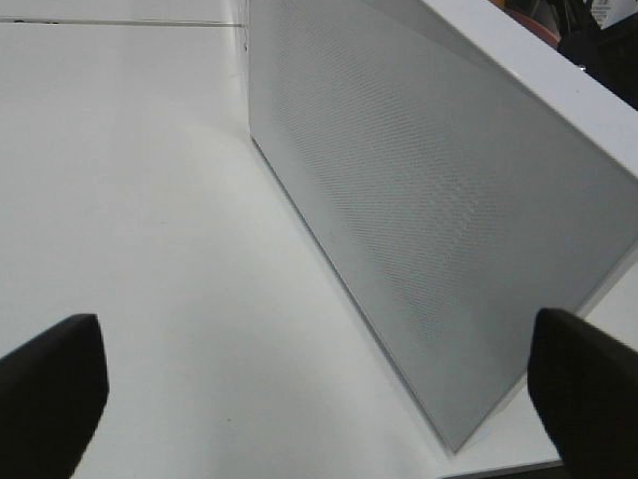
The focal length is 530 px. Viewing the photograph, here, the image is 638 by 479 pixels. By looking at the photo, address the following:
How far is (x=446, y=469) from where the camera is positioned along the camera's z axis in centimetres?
34.6

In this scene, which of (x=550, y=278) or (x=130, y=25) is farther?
(x=130, y=25)

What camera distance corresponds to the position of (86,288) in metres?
0.409

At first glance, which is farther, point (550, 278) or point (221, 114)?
point (221, 114)

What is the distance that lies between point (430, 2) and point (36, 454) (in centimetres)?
21.9

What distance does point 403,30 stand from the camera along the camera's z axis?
251 mm

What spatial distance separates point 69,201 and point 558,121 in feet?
1.334

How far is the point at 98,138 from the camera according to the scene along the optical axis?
51.4cm

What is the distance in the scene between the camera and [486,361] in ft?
0.908

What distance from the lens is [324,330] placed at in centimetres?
40.0

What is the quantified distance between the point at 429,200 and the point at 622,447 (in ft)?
0.631

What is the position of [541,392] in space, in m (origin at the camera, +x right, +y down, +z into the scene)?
(0.048, 0.033, 0.118)

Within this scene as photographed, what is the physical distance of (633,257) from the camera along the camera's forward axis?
18.4 cm

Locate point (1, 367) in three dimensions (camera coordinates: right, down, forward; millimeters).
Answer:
(-54, 22, 93)

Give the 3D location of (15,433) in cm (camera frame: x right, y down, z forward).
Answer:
(-4.9, 3.1, 8.9)

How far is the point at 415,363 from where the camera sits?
1.168ft

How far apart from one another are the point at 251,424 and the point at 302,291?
0.108 metres

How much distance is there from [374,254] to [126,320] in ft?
0.618

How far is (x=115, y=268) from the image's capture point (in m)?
0.423

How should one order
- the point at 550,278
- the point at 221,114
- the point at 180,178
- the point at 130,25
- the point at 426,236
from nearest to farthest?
1. the point at 550,278
2. the point at 426,236
3. the point at 180,178
4. the point at 221,114
5. the point at 130,25

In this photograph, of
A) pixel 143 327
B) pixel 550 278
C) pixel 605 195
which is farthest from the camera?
pixel 143 327

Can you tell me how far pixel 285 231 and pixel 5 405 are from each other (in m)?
0.374

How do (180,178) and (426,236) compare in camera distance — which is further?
(180,178)
